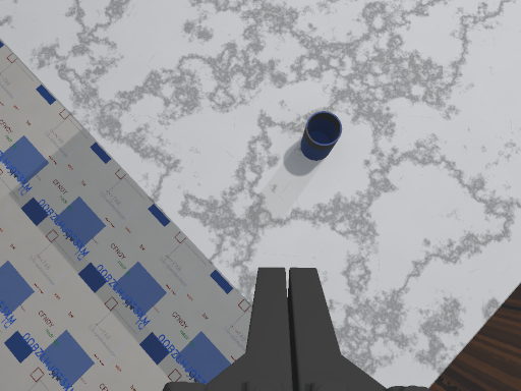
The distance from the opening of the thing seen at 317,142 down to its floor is 49 mm.
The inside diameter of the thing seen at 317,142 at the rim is 30 mm.
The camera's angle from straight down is 10 degrees.
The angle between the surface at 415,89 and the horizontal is 0 degrees.
